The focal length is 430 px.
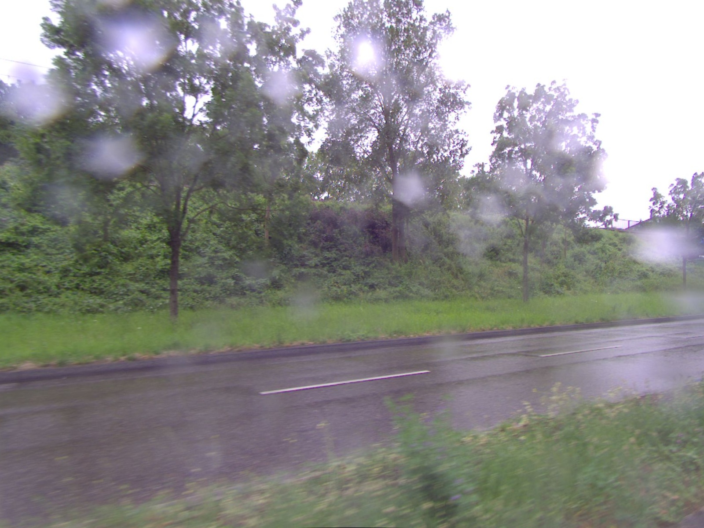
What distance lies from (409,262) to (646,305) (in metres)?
10.6

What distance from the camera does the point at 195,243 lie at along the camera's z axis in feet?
62.4

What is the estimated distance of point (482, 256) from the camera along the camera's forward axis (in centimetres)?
2692

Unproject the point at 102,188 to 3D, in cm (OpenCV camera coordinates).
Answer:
(-612, -179, 1070)

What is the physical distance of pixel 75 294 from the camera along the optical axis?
1386 centimetres

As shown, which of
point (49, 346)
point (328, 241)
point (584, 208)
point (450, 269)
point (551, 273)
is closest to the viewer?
point (49, 346)

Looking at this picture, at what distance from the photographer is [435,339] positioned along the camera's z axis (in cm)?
1156

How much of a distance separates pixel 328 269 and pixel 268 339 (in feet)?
37.8

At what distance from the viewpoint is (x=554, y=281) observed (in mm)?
24310

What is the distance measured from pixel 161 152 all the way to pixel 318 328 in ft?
17.5

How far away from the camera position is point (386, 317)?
12.7m

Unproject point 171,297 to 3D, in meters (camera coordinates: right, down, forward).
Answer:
(-5.14, 0.91, 12.36)

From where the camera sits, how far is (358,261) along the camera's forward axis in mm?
22062

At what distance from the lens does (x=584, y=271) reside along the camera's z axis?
1145 inches

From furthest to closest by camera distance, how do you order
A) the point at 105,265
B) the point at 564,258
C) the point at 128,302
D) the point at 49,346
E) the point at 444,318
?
the point at 564,258, the point at 105,265, the point at 128,302, the point at 444,318, the point at 49,346

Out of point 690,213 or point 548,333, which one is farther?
point 690,213

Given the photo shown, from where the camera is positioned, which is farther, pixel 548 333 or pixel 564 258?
pixel 564 258

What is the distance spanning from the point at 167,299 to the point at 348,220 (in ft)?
45.1

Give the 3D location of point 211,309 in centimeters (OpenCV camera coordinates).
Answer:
(-445, 139, 1372)

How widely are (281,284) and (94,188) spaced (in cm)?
884

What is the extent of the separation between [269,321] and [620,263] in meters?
31.0

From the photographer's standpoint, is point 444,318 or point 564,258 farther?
point 564,258

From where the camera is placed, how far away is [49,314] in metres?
11.9
